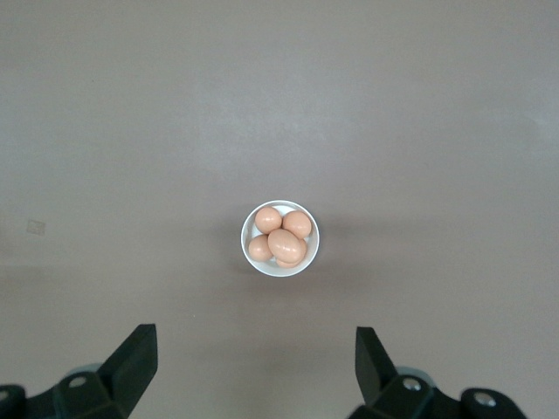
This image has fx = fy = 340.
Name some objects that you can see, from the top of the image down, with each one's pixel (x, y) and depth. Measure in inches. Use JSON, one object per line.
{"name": "brown egg", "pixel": [267, 219], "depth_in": 20.0}
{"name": "brown egg", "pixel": [297, 222], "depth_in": 20.1}
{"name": "white bowl", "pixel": [249, 230], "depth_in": 21.2}
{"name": "brown egg", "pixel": [285, 246], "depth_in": 20.0}
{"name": "brown egg", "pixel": [258, 250], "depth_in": 20.3}

